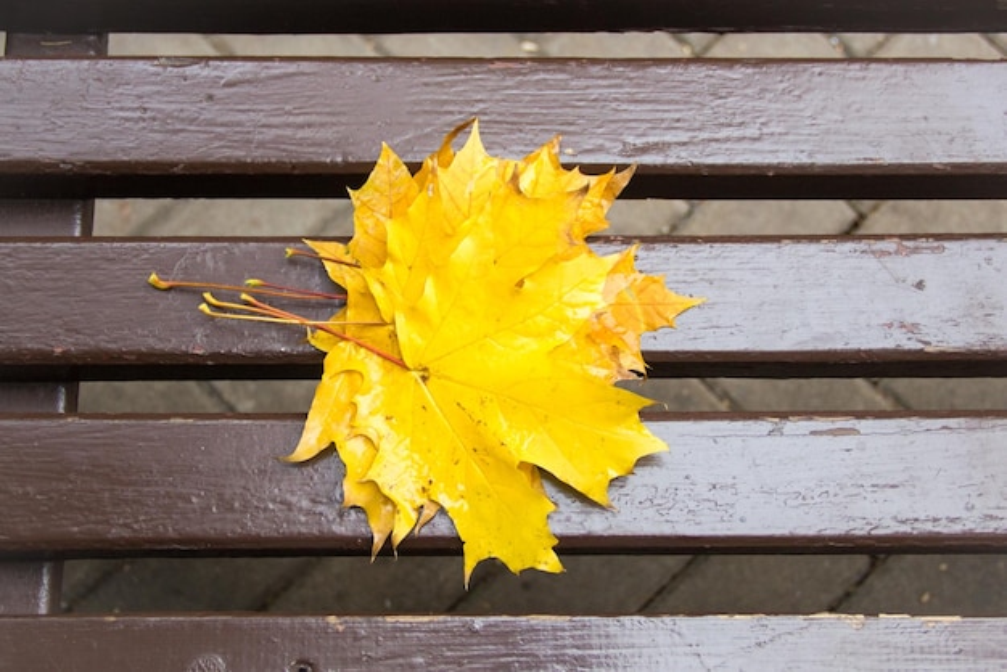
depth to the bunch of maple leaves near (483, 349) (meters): 0.59
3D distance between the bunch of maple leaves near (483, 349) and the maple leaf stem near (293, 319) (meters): 0.09
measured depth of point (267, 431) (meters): 0.62
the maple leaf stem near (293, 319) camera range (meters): 0.62
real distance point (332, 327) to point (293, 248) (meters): 0.04
